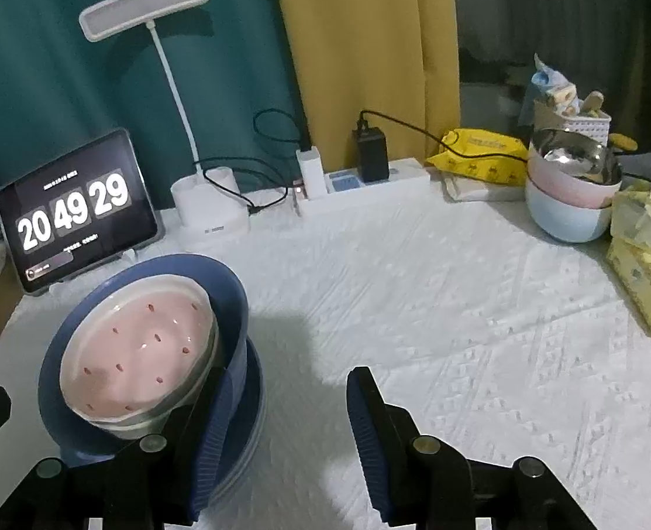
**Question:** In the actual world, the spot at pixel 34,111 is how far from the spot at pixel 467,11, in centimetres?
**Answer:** About 79.6 cm

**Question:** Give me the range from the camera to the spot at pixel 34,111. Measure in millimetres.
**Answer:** About 388 mm

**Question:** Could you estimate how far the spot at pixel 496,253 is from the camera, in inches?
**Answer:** About 14.5 in

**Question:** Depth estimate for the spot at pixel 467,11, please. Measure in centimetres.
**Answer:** About 55.2 cm

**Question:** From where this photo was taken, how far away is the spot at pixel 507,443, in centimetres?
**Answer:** About 21.7 cm

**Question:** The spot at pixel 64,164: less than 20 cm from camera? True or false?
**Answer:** False

